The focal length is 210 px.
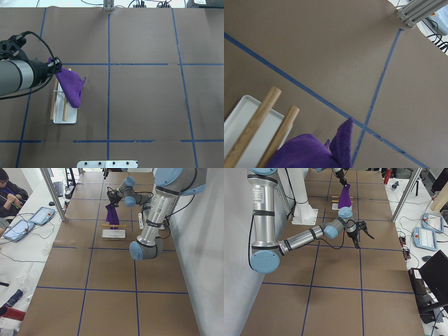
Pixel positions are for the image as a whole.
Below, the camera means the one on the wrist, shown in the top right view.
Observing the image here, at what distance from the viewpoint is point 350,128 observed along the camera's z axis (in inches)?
7.86

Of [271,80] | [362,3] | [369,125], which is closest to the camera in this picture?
[271,80]

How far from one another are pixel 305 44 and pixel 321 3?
0.132m

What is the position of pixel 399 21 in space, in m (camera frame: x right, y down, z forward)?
(0.202, -0.199, 0.662)

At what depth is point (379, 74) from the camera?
22.39 inches

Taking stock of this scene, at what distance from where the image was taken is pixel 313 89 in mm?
466

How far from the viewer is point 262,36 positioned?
0.441 metres

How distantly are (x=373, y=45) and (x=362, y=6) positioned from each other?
122 mm

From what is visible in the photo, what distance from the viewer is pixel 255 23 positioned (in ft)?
1.446

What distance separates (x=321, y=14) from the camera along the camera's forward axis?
1.736 feet

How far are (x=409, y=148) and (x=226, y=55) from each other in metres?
0.483

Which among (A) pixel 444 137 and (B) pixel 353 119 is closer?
(B) pixel 353 119

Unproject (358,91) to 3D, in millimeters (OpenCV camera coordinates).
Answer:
(57, 19, 523)

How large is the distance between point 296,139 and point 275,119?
17.7cm

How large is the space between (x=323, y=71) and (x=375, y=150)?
0.225m

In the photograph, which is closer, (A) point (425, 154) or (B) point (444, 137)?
(A) point (425, 154)

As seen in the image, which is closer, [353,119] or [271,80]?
[271,80]

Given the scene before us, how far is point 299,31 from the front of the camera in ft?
1.598

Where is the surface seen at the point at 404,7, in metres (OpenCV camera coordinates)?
(0.210, -0.236, 0.639)

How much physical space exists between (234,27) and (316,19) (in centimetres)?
19.1

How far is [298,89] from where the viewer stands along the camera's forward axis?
17.70 inches

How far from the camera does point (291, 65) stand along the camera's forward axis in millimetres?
455

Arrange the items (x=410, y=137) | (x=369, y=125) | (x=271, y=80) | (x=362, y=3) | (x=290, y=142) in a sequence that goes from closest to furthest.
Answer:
(x=290, y=142) < (x=271, y=80) < (x=369, y=125) < (x=410, y=137) < (x=362, y=3)
